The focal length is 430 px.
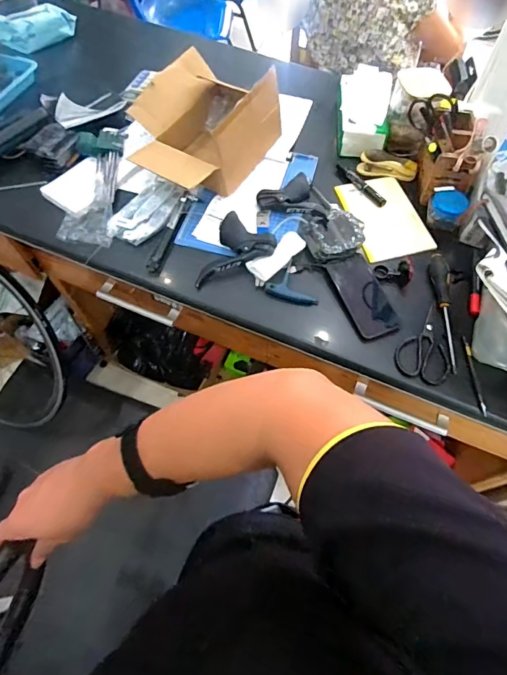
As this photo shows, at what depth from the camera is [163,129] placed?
85.4cm

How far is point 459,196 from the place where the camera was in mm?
800

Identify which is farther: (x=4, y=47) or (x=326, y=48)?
(x=326, y=48)

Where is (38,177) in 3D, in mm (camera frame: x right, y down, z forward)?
(-454, -344, 905)

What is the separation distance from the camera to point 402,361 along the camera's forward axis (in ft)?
2.32

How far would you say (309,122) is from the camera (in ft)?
3.25

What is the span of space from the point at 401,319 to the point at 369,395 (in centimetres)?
17.6

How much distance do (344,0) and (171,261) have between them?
3.557 ft

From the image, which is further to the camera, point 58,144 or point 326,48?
point 326,48

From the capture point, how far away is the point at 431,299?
2.445 ft

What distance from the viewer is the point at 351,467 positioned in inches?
10.06

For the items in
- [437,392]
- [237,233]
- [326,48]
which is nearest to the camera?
[437,392]

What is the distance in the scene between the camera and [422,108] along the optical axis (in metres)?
0.81

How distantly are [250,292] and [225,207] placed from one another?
0.21 m

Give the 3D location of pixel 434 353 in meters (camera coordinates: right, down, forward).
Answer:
(0.307, 0.025, 0.707)

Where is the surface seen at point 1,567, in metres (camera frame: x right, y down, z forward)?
(-0.243, 0.219, 0.471)

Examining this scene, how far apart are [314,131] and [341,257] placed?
401 millimetres

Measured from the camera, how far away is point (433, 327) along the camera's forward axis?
73.0 cm

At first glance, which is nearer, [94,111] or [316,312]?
[316,312]

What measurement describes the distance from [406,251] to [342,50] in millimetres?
939

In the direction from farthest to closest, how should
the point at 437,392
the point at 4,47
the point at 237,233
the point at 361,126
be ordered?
the point at 4,47
the point at 361,126
the point at 237,233
the point at 437,392

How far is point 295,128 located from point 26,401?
4.685 feet

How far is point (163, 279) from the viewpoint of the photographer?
2.603 ft
